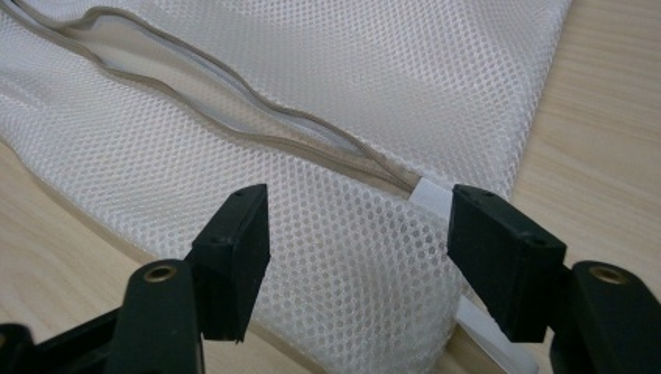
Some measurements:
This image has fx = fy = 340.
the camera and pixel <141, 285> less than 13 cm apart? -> Yes.
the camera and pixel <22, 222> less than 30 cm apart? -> Yes.
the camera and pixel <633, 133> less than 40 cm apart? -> Yes.
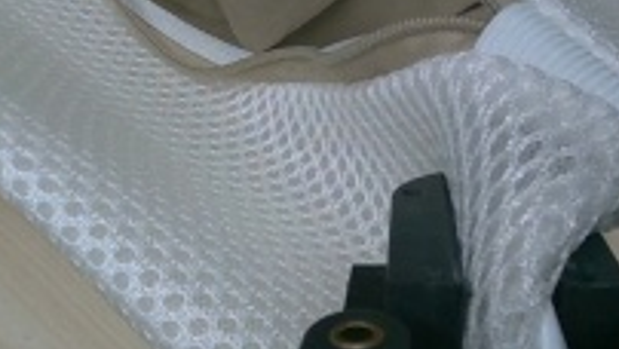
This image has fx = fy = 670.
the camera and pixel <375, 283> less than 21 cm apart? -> Yes.
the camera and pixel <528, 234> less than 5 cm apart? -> No.
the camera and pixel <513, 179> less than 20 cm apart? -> Yes.
